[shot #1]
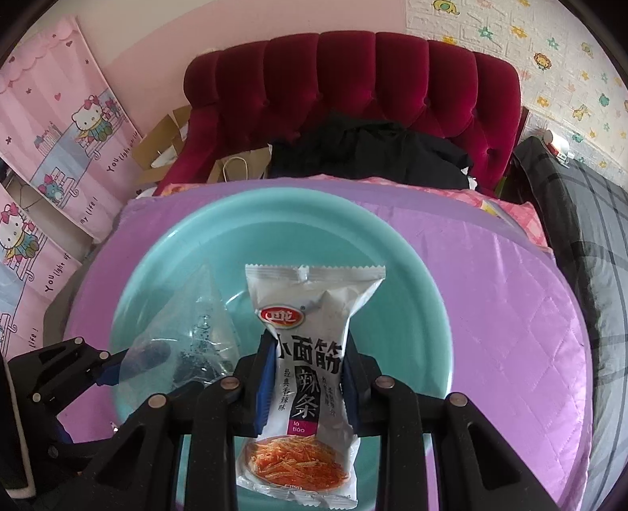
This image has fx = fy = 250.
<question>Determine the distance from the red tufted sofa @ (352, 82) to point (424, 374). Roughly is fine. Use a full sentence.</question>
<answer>The actual distance between the red tufted sofa @ (352, 82) and point (424, 374) is close to 81 cm.</answer>
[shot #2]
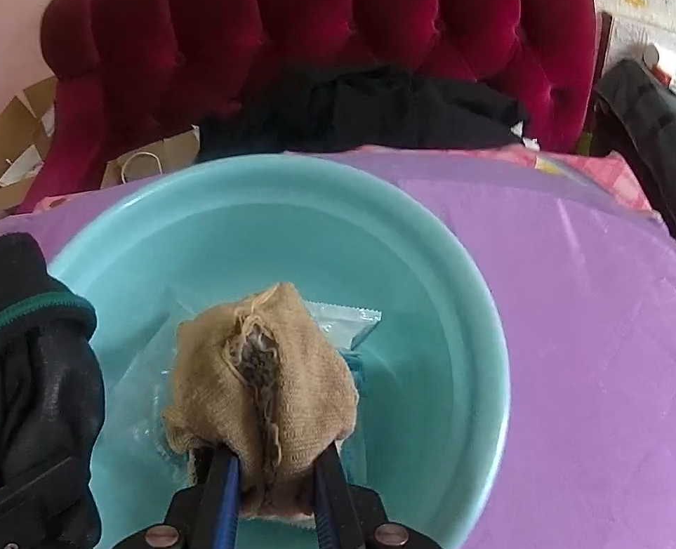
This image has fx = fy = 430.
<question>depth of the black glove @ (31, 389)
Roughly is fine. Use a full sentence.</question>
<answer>The black glove @ (31, 389) has a depth from the camera of 10 cm.</answer>
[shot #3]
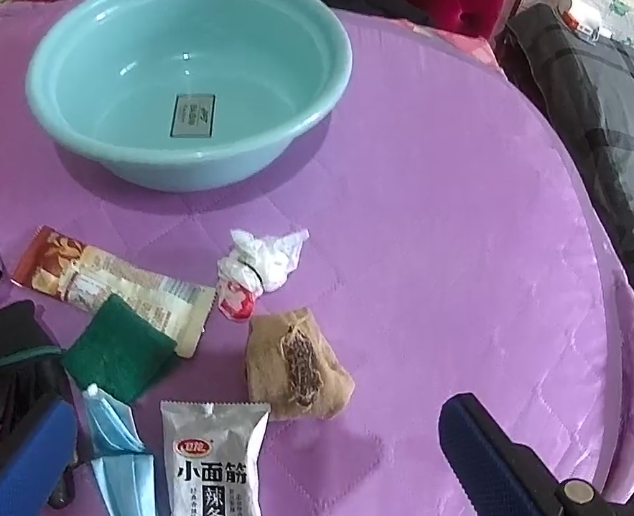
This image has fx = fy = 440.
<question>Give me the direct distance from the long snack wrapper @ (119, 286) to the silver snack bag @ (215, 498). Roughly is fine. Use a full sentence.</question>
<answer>The distance of the long snack wrapper @ (119, 286) from the silver snack bag @ (215, 498) is about 16 cm.</answer>
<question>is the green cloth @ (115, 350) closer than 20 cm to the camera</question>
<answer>no</answer>
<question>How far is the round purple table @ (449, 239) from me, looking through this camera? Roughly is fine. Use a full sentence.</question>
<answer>Relative to the camera, the round purple table @ (449, 239) sits at a depth of 37 cm.</answer>
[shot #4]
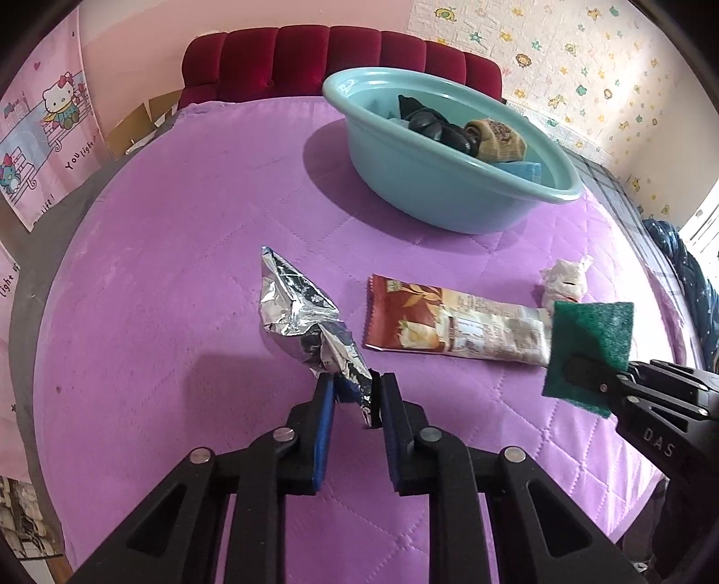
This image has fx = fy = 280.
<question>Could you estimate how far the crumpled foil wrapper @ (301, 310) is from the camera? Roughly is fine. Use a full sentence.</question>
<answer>The picture puts the crumpled foil wrapper @ (301, 310) at a depth of 12 cm.</answer>
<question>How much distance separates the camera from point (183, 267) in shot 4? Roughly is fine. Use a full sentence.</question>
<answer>From where the picture was taken, point (183, 267) in shot 4 is about 18 cm away.</answer>
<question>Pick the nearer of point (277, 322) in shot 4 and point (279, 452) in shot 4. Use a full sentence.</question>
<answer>Of point (277, 322) in shot 4 and point (279, 452) in shot 4, the camera is closer to point (279, 452) in shot 4.</answer>
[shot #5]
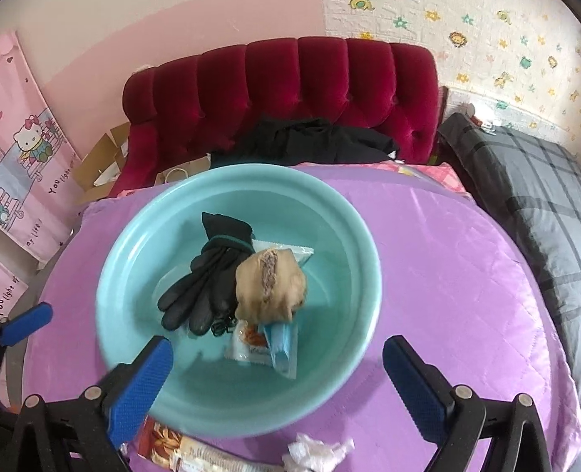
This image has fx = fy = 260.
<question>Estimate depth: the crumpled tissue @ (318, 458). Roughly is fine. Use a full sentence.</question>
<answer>The range from the camera to the crumpled tissue @ (318, 458) is 15 cm.</answer>
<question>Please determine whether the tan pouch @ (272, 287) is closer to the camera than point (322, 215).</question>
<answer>yes</answer>
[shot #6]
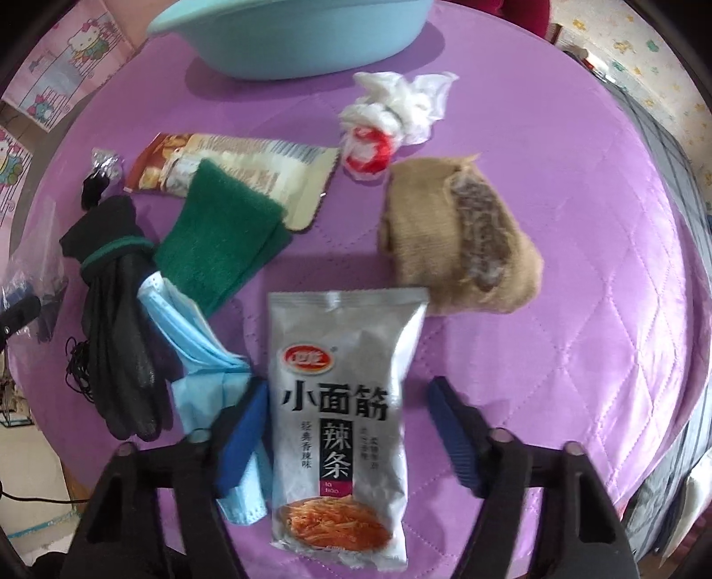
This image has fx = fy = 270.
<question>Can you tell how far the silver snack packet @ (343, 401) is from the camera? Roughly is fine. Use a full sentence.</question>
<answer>The silver snack packet @ (343, 401) lies at roughly 10 cm from the camera.</answer>
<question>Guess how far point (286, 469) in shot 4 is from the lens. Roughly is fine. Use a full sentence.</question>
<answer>The camera sees point (286, 469) in shot 4 at a depth of 7 cm.</answer>
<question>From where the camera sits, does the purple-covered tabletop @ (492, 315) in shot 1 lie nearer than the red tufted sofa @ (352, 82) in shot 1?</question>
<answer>yes</answer>
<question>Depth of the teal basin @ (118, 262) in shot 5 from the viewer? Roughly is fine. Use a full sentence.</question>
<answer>In camera coordinates, the teal basin @ (118, 262) in shot 5 has a depth of 23 cm.</answer>
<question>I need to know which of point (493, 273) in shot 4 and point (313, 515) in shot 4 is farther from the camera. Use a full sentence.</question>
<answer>Between point (493, 273) in shot 4 and point (313, 515) in shot 4, the object deeper in the scene is point (493, 273) in shot 4.</answer>
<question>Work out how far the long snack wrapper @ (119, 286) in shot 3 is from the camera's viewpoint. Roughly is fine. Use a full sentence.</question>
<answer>By my estimate, the long snack wrapper @ (119, 286) in shot 3 is 30 cm from the camera.</answer>
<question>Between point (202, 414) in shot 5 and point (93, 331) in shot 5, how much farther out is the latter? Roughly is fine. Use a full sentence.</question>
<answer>Subtracting the depth of point (202, 414) in shot 5 from that of point (93, 331) in shot 5 gives 12 cm.</answer>
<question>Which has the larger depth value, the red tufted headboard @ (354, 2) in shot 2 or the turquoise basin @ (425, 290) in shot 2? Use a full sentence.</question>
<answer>As for the red tufted headboard @ (354, 2) in shot 2 and the turquoise basin @ (425, 290) in shot 2, the farther away is the red tufted headboard.</answer>
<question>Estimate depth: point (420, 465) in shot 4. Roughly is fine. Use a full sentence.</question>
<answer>Point (420, 465) in shot 4 lies at roughly 7 cm from the camera.</answer>
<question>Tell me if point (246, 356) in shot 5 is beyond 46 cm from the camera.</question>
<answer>no</answer>
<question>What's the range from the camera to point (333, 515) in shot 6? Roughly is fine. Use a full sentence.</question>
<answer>The range from the camera to point (333, 515) in shot 6 is 9 cm.</answer>
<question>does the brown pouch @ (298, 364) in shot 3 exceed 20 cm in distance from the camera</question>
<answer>yes</answer>
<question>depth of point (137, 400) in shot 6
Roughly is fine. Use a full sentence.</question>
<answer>The z-distance from the camera to point (137, 400) in shot 6 is 10 cm.</answer>
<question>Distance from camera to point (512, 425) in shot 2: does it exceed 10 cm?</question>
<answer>yes</answer>
